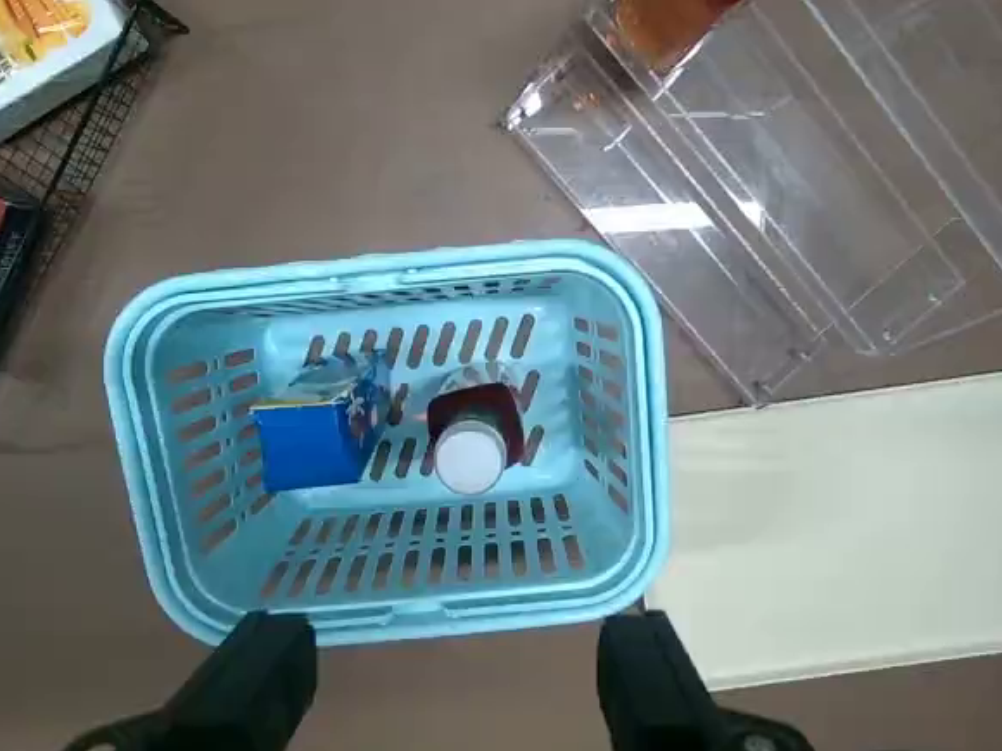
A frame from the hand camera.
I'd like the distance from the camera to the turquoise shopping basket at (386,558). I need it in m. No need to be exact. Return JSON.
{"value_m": 0.49}
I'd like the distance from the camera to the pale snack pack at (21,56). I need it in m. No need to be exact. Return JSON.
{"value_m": 0.46}
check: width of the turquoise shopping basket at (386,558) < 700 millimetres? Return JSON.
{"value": true}
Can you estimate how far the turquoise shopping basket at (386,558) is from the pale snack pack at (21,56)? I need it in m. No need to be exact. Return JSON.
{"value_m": 0.44}
